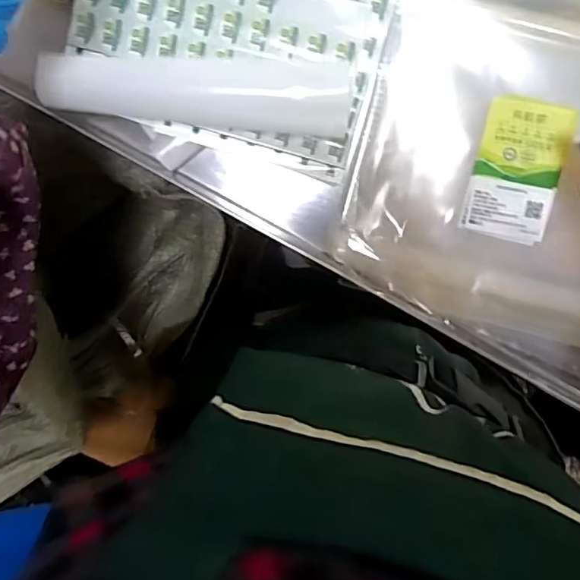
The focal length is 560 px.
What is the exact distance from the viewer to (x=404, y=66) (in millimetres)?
398

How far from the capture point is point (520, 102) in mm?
399

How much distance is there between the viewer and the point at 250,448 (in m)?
0.207

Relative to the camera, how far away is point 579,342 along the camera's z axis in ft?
1.472

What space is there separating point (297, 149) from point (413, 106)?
0.094 metres

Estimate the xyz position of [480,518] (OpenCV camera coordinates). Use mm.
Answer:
(62, 72, 190)

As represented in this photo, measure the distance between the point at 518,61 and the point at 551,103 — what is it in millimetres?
39

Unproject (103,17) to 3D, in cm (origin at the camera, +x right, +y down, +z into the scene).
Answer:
(-13.5, -20.0, 39.4)

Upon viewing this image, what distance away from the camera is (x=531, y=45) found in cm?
38.9

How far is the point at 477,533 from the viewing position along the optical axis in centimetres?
18.6

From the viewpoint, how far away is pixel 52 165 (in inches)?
20.03

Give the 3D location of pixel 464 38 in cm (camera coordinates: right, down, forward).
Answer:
(12.9, -18.6, 39.1)

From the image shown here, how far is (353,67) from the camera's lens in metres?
0.394

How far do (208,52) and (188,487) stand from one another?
0.311m

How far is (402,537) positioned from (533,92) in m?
0.341

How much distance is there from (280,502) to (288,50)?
31.0 cm

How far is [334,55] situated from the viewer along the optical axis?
0.388 meters

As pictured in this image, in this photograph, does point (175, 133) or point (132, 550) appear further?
point (175, 133)

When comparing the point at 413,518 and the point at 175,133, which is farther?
the point at 175,133

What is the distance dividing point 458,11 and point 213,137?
0.660 feet
